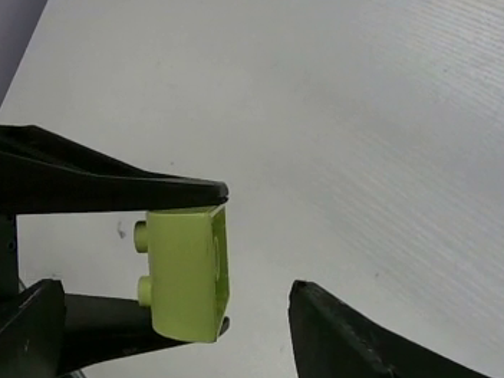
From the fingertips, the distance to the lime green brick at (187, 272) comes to 0.9 cm.
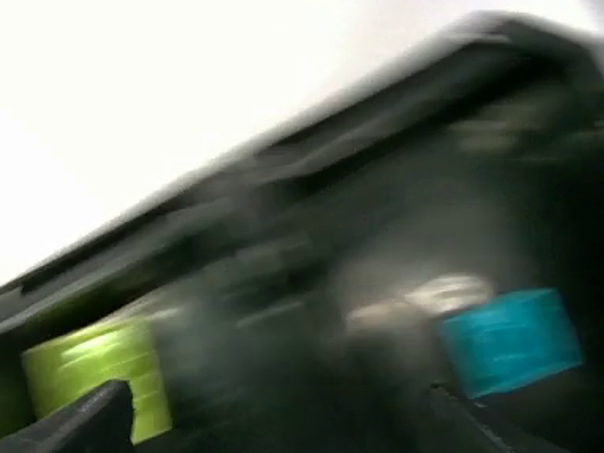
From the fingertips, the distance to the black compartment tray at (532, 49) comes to 15.5 cm.
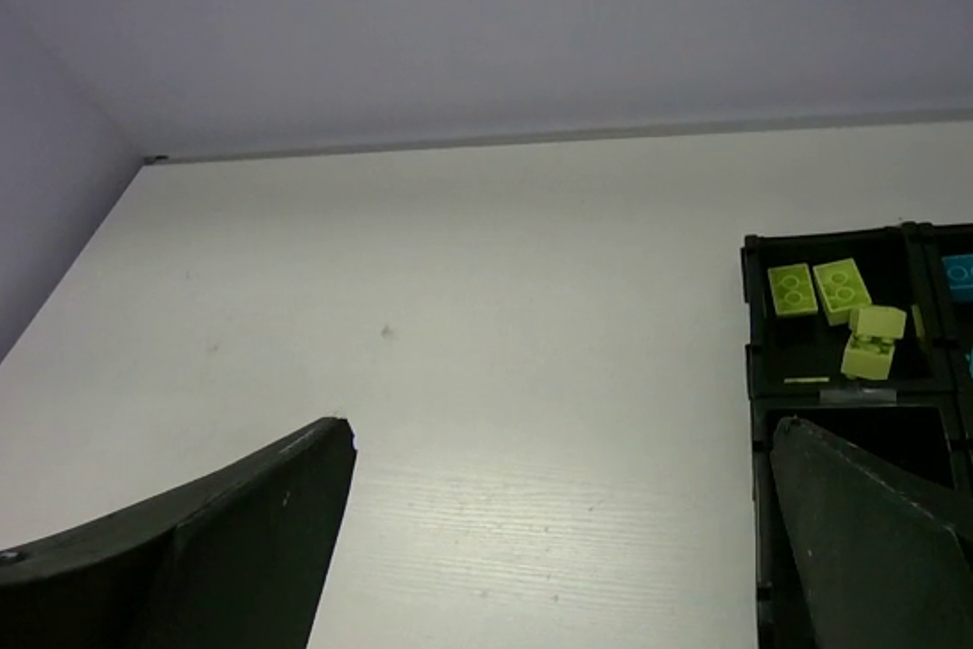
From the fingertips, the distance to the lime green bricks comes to 44.7 cm.
